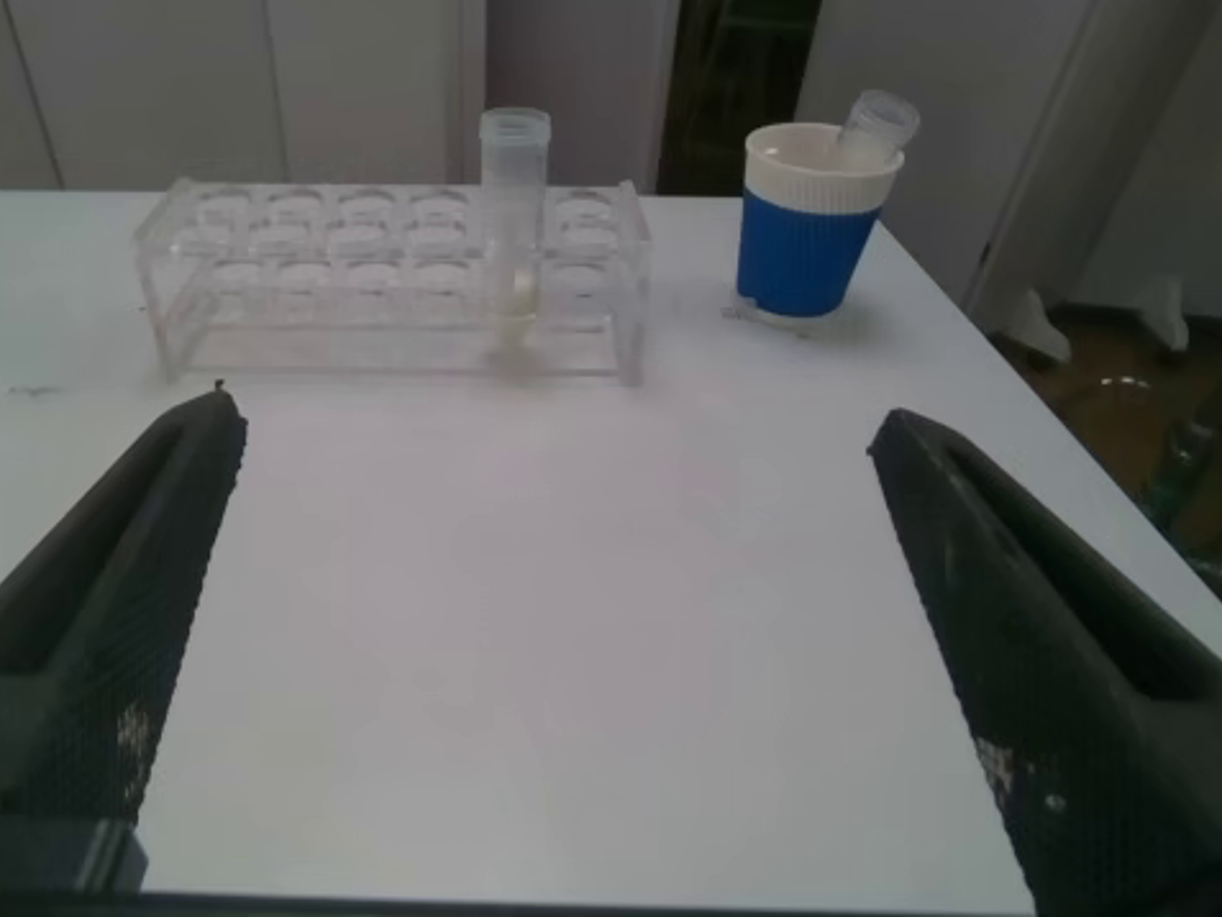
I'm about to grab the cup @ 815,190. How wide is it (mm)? It measures about 65 mm.
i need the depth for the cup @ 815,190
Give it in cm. About 40.3 cm from the camera.
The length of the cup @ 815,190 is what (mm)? Roughly 106 mm at its longest.
